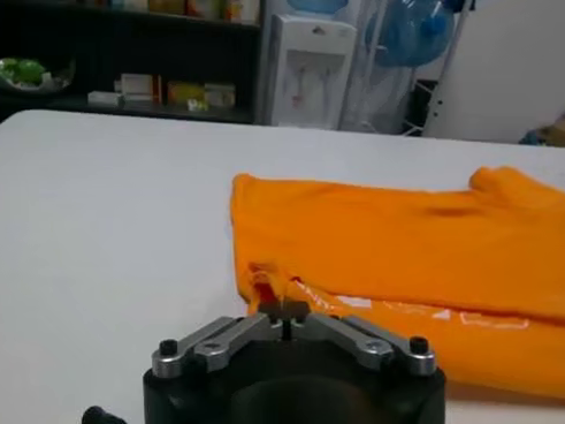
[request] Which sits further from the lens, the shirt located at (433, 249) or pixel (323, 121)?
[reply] pixel (323, 121)
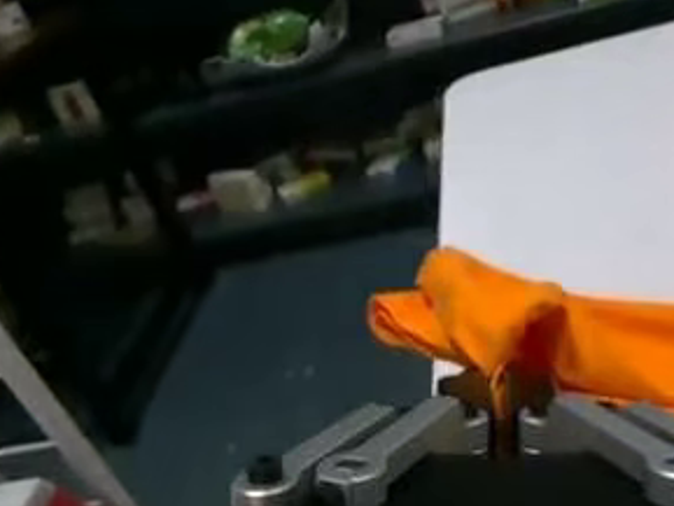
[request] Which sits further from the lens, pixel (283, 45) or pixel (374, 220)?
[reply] pixel (374, 220)
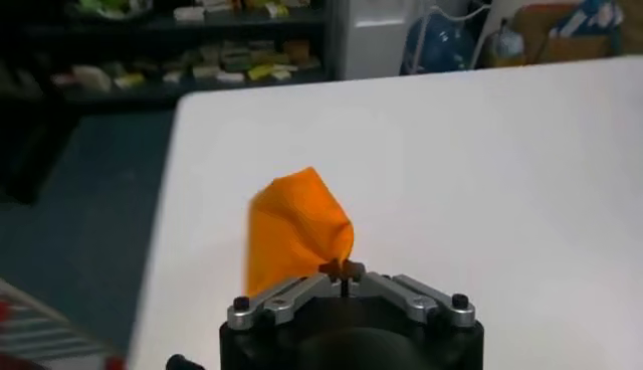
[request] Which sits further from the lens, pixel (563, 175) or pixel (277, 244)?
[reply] pixel (563, 175)
